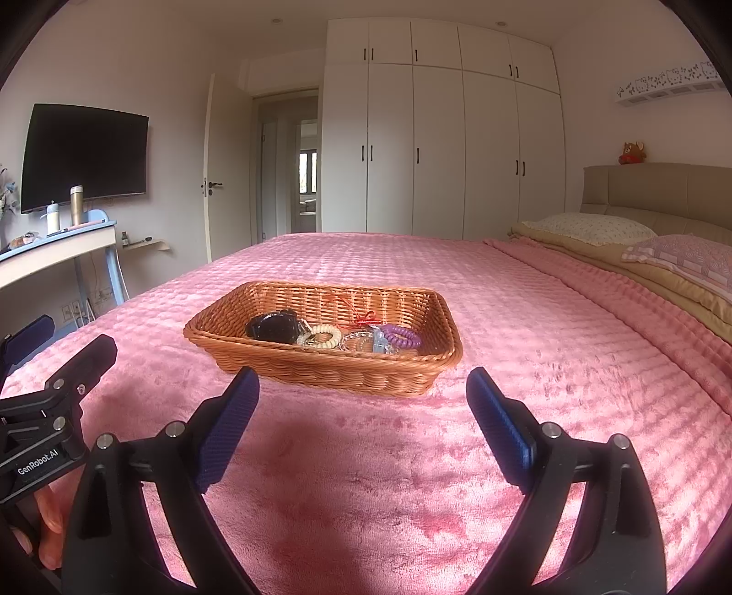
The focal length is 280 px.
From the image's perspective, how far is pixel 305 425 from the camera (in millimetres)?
224

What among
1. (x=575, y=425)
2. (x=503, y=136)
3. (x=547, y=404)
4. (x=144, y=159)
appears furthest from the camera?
(x=503, y=136)

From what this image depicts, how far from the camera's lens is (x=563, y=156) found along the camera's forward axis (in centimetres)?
178.2

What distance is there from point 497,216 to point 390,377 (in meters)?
2.207

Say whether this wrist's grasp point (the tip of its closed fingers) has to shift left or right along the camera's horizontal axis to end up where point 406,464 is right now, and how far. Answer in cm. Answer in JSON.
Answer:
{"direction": "right", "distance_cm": 3.0}

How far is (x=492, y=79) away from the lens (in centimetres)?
164.3

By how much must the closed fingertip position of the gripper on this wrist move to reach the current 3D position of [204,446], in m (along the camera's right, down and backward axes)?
(-0.045, 0.004, 0.070)

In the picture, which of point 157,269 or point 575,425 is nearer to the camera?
point 575,425

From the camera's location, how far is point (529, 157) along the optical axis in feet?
6.045

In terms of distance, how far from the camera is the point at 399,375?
0.240m

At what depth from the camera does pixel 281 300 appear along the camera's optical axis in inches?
16.42

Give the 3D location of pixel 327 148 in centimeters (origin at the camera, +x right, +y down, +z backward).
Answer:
(-29.2, -115.9, -197.4)

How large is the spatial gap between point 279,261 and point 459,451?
750 millimetres

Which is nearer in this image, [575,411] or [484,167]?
[575,411]

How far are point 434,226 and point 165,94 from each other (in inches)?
93.55

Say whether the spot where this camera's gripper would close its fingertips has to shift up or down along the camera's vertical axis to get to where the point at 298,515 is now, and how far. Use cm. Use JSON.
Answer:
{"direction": "down", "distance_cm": 10.6}

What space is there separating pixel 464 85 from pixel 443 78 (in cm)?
18.4

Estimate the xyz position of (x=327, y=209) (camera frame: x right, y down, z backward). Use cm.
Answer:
(-29.9, -69.2, -214.0)

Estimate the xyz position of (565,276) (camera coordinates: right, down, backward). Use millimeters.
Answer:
(613, -66, -706)

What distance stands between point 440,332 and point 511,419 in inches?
8.74

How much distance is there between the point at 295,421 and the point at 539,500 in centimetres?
22.2

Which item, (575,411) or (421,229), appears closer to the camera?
(575,411)

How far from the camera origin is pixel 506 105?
67.49 inches

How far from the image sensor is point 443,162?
195.2cm

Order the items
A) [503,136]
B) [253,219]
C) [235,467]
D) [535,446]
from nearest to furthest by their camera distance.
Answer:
[535,446] < [235,467] < [503,136] < [253,219]

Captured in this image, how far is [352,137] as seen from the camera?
1.934 metres

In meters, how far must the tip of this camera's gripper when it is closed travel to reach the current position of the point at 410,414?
0.140
